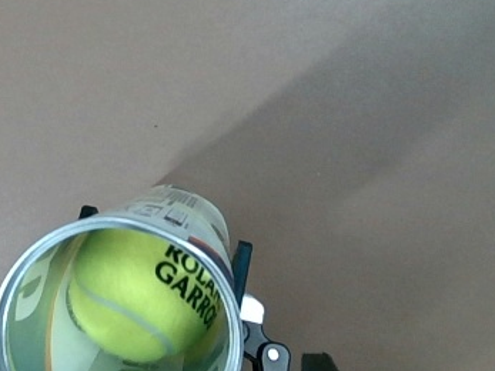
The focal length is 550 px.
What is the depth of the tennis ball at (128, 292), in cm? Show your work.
Real size ~ 4.9 cm
Opposite edges: (74, 265), (206, 331)
Size in pixels = sqrt((206 - 74)**2 + (331 - 265)**2) = 148 px
Depth = focal length * real size / size in pixels = 550 * 4.9 / 148 = 18.2 cm
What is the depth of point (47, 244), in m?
0.157
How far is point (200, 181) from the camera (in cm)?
36.0
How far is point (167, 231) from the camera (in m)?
0.156
